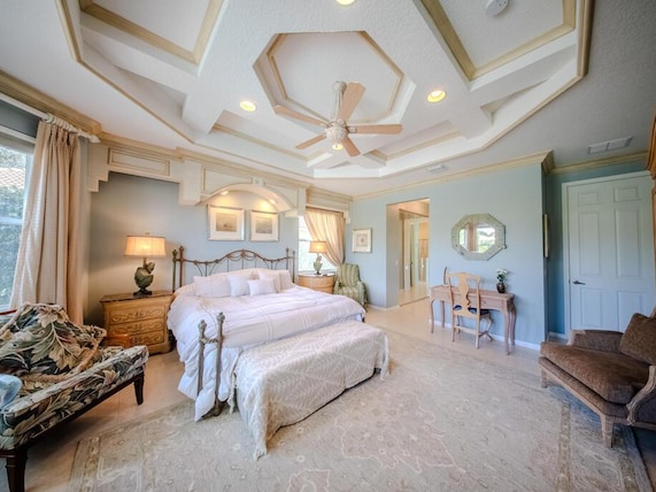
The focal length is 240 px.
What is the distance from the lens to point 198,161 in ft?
12.0

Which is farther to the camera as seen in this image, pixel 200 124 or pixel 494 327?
pixel 494 327

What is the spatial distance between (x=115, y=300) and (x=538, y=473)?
4201 millimetres

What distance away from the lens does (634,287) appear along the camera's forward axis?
3.14 meters

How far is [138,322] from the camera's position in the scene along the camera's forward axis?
3021mm

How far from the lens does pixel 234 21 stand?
1.60 m

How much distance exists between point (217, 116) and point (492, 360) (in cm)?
453

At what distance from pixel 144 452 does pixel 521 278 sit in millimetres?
4664

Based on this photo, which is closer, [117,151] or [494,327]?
[117,151]

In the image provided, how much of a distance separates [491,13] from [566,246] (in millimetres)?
3726

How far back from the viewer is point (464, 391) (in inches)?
91.6

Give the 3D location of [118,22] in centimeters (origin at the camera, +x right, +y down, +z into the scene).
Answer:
(-154, -165, 178)

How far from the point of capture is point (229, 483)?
56.4 inches

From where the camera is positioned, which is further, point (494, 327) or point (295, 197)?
point (295, 197)

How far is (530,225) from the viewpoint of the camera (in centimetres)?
344

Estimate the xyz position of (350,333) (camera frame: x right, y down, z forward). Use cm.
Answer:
(25, 95, 255)

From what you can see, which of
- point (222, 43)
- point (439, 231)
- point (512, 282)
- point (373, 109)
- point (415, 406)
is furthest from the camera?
point (439, 231)

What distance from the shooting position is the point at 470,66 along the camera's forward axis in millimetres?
2083

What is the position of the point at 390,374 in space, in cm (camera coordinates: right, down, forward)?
(70, 143, 264)

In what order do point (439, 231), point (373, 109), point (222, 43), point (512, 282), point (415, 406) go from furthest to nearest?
point (439, 231) > point (512, 282) > point (373, 109) > point (415, 406) > point (222, 43)

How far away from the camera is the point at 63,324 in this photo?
6.74 ft

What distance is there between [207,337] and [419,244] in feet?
25.1

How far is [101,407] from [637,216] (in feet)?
21.4
